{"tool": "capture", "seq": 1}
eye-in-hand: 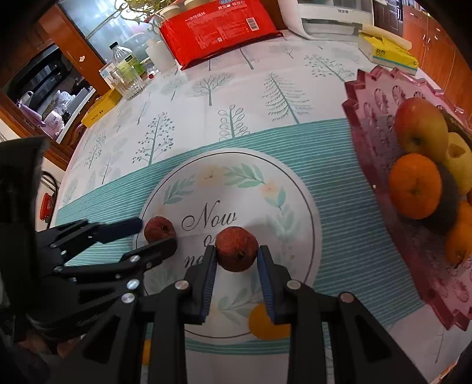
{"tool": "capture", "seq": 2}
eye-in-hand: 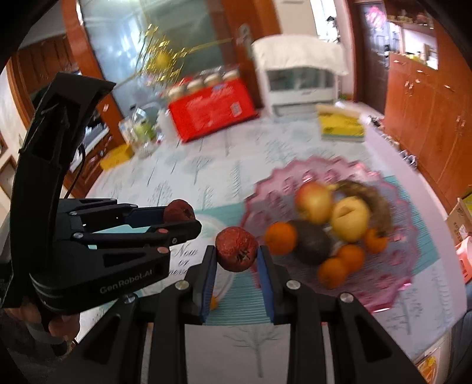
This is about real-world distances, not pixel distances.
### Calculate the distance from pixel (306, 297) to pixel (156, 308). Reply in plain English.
67 mm

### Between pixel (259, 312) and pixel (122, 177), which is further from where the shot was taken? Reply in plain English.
Pixel (122, 177) lies farther out.

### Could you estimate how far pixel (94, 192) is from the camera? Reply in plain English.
It's roughly 570 mm from the lens.

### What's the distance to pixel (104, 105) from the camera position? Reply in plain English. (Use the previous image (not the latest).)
The depth is 413 mm.

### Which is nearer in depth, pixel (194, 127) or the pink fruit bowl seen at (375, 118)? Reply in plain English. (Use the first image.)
The pink fruit bowl seen at (375, 118), I think.

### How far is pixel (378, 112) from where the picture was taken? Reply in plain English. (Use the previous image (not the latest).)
Roughly 123 mm.

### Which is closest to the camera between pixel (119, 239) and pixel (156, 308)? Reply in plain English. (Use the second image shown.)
Pixel (156, 308) sits closer.

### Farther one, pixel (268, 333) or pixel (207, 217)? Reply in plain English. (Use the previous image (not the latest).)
Farther: pixel (207, 217)

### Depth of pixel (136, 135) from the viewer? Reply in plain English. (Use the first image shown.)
Roughly 282 mm.

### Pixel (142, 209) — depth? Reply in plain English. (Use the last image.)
Somewhere near 147 mm.

